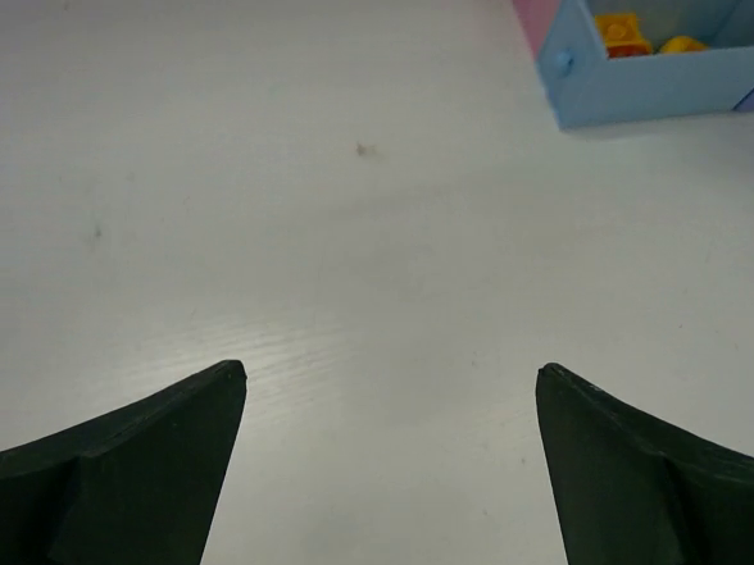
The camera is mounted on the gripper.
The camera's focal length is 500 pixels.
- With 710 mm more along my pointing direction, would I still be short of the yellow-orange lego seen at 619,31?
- No
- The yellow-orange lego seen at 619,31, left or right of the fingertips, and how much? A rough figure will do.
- Probably 7 in right.
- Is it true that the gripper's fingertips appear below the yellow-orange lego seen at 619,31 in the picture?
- Yes.
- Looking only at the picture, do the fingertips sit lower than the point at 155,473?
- No.
